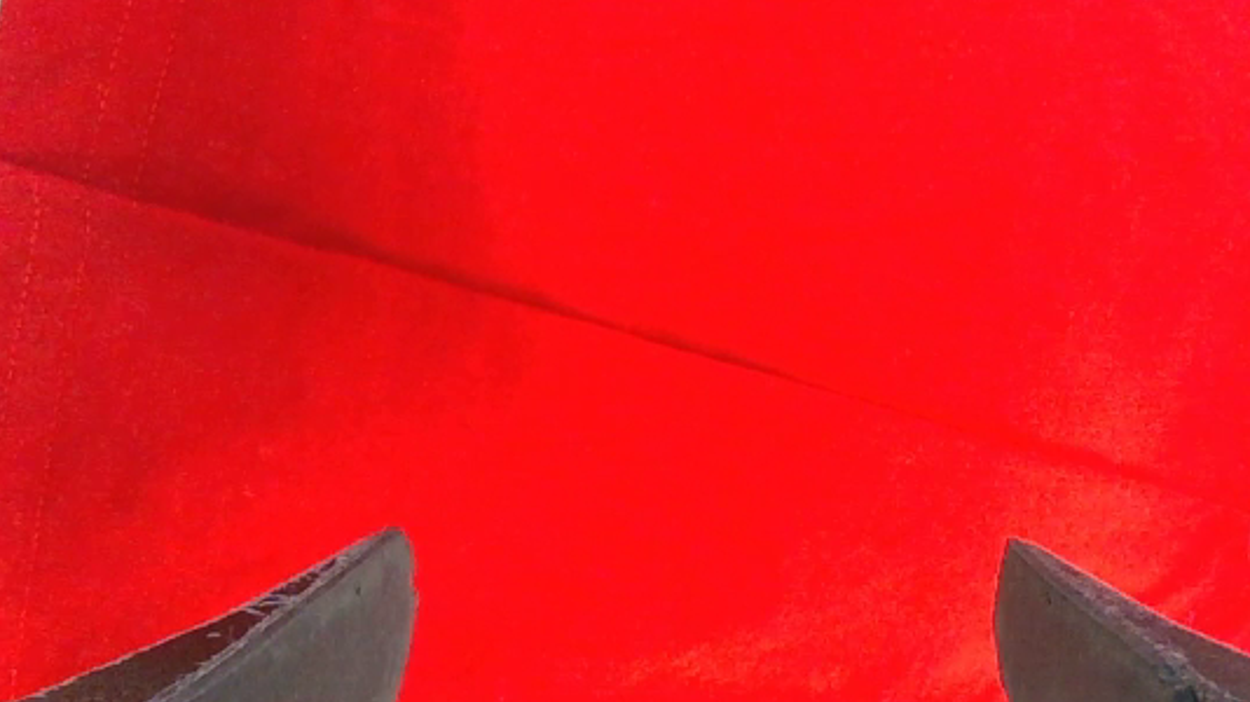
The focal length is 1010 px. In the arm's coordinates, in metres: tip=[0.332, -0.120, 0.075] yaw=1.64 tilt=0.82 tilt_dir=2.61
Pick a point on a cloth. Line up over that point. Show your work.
Cloth: pixel (736, 239)
Spot straight below the gripper: (537, 464)
Error right in the image ≈ 0.045 m
Error up in the image ≈ 0.043 m
Image right, in the arm's axes = (cos(yaw), sin(yaw)) = (cos(1.64), sin(1.64)) = (-0.069, 0.998)
Image up, in the arm's axes = (-sin(yaw), cos(yaw)) = (-0.998, -0.069)
Move = error right * image right + error up * image up = 0.045 * (-0.069, 0.998) + 0.043 * (-0.998, -0.069) = (-0.046, 0.042) m
New position = tip + move = (0.332, -0.120) + (-0.046, 0.042) = (0.286, -0.078) m
Distance to move = sqrt((-0.046)^2 + 0.042^2) = 0.062 m
Already lined up (within 0.02 m)? 0.062 >= 0.02, so no
